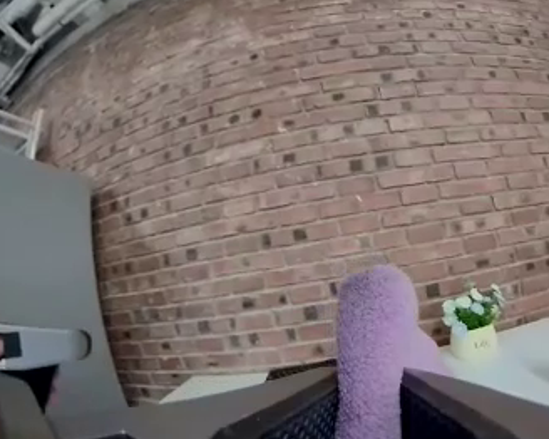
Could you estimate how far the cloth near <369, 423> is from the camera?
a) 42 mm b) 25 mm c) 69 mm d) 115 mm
c) 69 mm
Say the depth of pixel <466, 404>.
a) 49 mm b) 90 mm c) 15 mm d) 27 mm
a) 49 mm
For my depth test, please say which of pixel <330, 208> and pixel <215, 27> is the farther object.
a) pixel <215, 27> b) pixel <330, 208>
a) pixel <215, 27>
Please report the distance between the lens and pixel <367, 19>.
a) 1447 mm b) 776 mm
b) 776 mm
